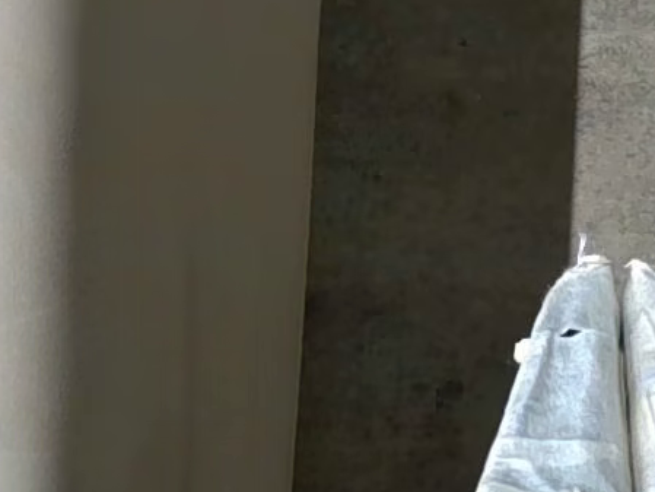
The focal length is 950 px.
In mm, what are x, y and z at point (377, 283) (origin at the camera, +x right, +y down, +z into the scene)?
(32, 24, 606)

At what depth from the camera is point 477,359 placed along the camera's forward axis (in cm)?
58.6

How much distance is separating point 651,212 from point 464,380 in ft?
0.52

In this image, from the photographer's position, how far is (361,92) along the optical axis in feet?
2.05

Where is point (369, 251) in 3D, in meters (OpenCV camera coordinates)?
(0.028, 0.004, 0.610)

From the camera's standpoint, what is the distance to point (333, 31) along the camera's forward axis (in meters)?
0.64

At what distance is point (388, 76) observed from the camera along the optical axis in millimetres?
623

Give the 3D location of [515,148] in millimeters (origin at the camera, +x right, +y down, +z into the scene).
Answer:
(119, -62, 600)

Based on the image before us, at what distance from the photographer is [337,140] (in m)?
0.62

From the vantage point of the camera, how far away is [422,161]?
2.005 ft

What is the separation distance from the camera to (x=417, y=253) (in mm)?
604

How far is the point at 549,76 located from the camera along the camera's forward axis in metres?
0.60

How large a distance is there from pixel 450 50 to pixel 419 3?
36 millimetres

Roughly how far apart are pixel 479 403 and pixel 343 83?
221 millimetres

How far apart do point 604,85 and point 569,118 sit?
31 millimetres

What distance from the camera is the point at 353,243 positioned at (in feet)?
2.01
